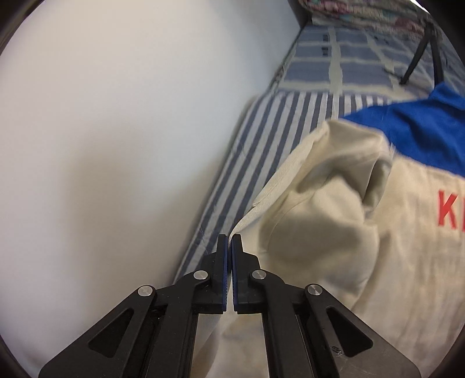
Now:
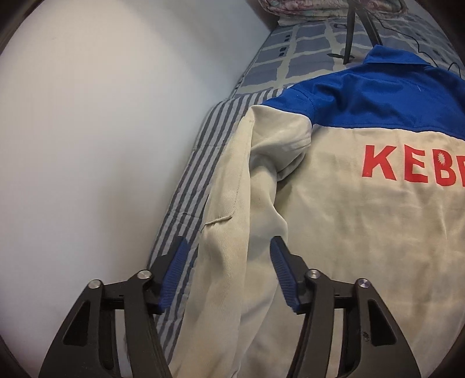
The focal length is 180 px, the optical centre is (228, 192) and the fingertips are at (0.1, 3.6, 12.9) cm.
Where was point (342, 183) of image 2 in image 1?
[425, 231]
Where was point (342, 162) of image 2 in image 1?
[423, 206]
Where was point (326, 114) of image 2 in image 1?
[404, 144]
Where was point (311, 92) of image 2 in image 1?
[386, 115]
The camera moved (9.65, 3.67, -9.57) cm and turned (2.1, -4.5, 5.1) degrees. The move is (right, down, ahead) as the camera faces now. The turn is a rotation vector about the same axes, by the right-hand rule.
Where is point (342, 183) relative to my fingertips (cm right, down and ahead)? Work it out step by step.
Match in image 1: (425, 231)
Lens distortion: too large to triangulate
Depth ~ 17.9 cm
Right of the camera ~ 13.3 cm
Down from the camera ~ -1.1 cm
Offset = (right, down, depth) - fingertips = (13.3, -1.1, 17.9) - (0.1, 3.6, 12.9) = (13.2, -4.7, 5.0) cm
Would closing now pinch that exact spot? no
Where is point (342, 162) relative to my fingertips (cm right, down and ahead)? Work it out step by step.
Match in image 1: (423, 206)
Lens distortion: too large to triangulate
Depth ~ 18.8 cm
Right of the camera ~ 14.1 cm
Down from the camera ~ -3.6 cm
Offset = (right, down, depth) - fingertips = (14.1, -3.6, 18.8) - (0.1, 3.6, 12.9) = (14.0, -7.2, 5.9) cm
Would closing now pinch that exact spot? no
